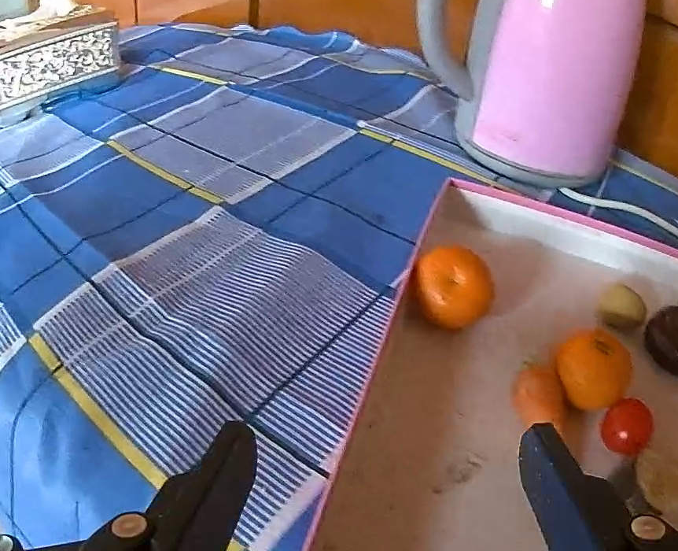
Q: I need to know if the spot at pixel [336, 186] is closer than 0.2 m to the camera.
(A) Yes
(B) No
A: (B) No
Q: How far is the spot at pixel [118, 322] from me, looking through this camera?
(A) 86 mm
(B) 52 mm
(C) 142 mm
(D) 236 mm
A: (D) 236 mm
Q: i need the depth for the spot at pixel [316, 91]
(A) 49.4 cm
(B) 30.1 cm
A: (A) 49.4 cm
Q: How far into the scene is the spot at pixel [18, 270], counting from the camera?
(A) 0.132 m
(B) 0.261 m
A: (B) 0.261 m
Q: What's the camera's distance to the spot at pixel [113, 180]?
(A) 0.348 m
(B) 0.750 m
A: (A) 0.348 m
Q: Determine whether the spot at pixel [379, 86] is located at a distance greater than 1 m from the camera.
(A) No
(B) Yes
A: (A) No
